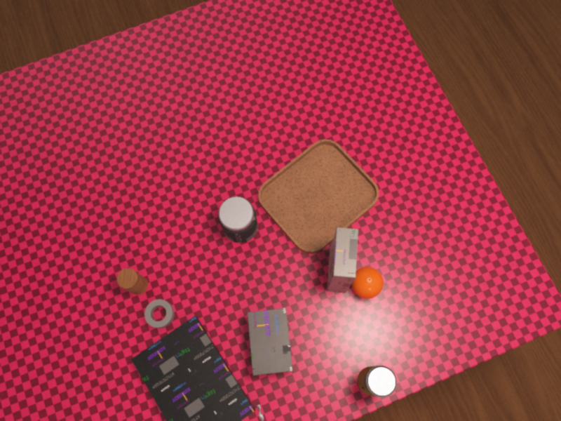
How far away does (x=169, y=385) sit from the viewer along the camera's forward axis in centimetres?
101.3

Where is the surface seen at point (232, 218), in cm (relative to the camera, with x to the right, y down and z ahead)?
(-9.4, 1.6, 102.7)

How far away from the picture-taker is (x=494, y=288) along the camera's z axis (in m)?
1.081

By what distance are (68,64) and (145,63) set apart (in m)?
0.186

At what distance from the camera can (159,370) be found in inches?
40.20

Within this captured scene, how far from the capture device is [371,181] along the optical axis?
1.134m

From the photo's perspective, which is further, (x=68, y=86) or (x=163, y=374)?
(x=68, y=86)

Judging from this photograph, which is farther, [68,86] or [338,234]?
[68,86]

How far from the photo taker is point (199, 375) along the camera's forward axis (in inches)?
40.04

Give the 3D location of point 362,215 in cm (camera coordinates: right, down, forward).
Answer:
(17.4, 1.0, 111.9)

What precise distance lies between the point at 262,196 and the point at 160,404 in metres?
0.468

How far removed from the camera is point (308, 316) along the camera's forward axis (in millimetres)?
1071

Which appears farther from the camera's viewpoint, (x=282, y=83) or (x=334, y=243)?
(x=282, y=83)

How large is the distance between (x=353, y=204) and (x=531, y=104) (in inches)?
48.29

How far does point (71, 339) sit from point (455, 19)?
184.8 centimetres

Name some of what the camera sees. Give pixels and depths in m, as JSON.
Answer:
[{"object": "box", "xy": [269, 342], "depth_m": 0.994}, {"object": "book", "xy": [191, 377], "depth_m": 1.016}, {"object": "can", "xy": [377, 381], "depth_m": 0.903}, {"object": "cylinder", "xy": [132, 281], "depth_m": 1.015}]

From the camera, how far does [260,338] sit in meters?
0.997

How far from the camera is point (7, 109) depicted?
1226 mm
